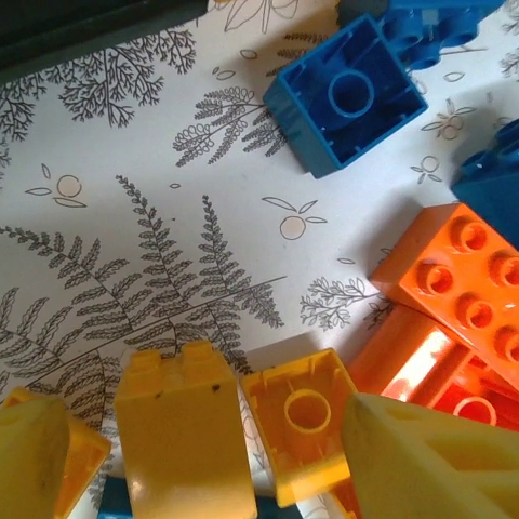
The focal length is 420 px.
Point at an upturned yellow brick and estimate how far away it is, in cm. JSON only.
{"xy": [302, 422], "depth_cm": 12.6}
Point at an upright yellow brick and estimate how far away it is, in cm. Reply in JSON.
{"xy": [183, 433], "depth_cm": 10.6}
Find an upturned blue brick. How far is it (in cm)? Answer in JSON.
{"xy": [345, 97], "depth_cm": 12.3}
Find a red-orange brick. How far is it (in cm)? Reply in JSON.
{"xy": [475, 292], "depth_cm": 12.4}
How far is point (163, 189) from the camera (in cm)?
13.6
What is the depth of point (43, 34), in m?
0.10
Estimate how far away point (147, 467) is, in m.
0.11
